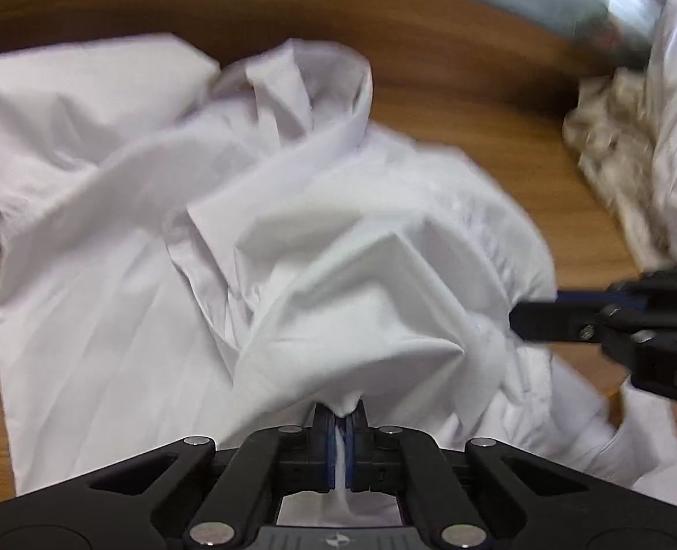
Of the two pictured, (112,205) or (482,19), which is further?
(482,19)

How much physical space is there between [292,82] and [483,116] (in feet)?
1.016

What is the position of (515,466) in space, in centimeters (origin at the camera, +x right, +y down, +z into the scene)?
(3.8, 4.1, 8.0)

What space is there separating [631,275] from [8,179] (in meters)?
0.607

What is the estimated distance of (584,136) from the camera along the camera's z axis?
51.7 centimetres

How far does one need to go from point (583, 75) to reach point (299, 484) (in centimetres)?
67.2

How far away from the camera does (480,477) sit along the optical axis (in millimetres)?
79

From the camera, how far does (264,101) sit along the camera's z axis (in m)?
0.297

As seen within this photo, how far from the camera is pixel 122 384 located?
210mm

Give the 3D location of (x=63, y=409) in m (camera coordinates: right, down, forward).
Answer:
(-0.149, 0.069, 0.188)

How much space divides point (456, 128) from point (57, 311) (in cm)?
43.4

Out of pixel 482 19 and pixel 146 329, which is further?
pixel 482 19

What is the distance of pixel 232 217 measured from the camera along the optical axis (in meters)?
0.249

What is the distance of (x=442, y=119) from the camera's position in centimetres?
46.3

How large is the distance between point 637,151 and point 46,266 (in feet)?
2.218

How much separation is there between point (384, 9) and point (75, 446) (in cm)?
45.0

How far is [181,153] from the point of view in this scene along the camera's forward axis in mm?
243

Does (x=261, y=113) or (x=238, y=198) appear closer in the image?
(x=238, y=198)

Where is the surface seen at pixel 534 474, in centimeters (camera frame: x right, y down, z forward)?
(4.1, 4.1, 7.6)

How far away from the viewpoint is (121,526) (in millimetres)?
54

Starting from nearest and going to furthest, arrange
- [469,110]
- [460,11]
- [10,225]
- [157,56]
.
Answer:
[10,225] < [157,56] < [460,11] < [469,110]

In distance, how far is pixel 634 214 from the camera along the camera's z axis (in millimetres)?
491

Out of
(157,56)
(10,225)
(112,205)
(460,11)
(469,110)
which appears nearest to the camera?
(10,225)
